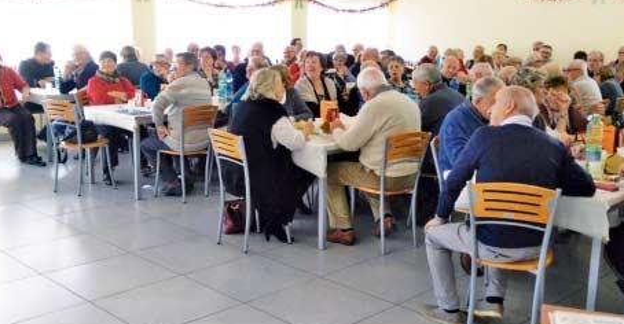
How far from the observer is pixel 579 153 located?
354 centimetres

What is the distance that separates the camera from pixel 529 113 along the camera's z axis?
2.79 metres

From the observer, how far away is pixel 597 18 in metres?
9.85

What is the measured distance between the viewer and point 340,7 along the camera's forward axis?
11784 millimetres

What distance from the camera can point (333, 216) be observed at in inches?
167

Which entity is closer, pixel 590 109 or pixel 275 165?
pixel 275 165

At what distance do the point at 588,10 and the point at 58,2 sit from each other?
7.55 m

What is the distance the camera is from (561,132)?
3974mm

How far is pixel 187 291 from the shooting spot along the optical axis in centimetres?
339

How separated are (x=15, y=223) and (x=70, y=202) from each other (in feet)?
1.96

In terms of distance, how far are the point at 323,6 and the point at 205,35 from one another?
238 cm

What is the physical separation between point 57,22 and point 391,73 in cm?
487

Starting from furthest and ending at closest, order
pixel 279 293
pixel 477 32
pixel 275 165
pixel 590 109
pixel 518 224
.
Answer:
pixel 477 32 > pixel 590 109 > pixel 275 165 > pixel 279 293 > pixel 518 224

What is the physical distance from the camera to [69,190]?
215 inches

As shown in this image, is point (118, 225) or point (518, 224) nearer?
point (518, 224)

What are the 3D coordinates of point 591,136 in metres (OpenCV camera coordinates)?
(1.46, -0.13, 3.44)

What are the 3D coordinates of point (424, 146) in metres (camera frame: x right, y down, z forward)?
(0.68, -0.10, 4.00)

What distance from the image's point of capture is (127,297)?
330 cm

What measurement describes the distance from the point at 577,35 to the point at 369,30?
3.92 m

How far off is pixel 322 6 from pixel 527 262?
9194 millimetres

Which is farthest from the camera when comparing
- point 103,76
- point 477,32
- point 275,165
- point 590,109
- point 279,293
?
point 477,32

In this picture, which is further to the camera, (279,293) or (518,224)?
(279,293)

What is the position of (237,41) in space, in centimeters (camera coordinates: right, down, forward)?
(-118, -190, 1047)
